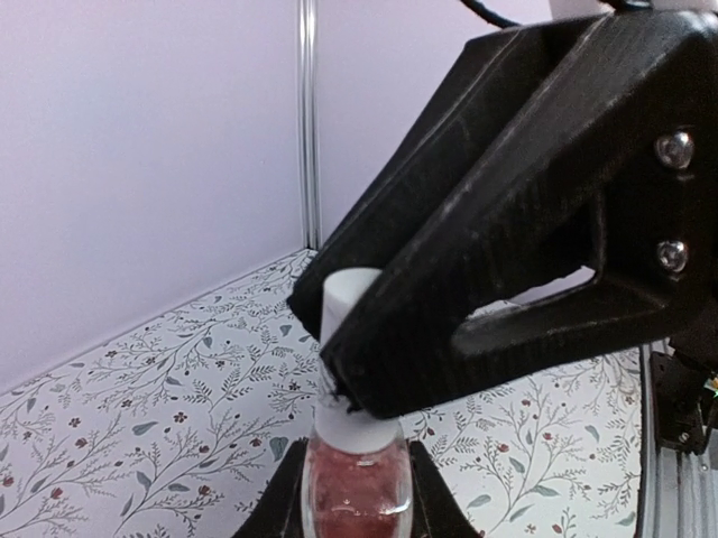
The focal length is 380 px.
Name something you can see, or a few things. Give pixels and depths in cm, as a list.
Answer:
- bottle (357, 493): 6.4 cm

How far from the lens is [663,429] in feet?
1.030

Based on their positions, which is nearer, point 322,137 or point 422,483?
point 422,483

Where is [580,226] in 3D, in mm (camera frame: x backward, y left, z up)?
(-82, -55, 9)

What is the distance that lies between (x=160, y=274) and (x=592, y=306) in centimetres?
66.0

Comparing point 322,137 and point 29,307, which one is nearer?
point 29,307

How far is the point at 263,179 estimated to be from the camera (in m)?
0.757

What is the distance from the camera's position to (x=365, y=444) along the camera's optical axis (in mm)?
67

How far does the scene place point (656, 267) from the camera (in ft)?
0.197

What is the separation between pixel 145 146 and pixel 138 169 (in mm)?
39

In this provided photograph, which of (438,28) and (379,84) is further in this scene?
(379,84)

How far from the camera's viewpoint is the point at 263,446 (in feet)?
1.162

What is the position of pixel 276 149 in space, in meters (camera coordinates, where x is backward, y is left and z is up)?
(-0.767, 0.165, 0.239)

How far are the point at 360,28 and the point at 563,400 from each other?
73.7 centimetres

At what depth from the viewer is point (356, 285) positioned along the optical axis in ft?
0.198

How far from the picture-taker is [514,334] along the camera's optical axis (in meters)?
0.059

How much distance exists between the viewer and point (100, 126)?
0.453m

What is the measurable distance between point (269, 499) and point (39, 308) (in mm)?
575
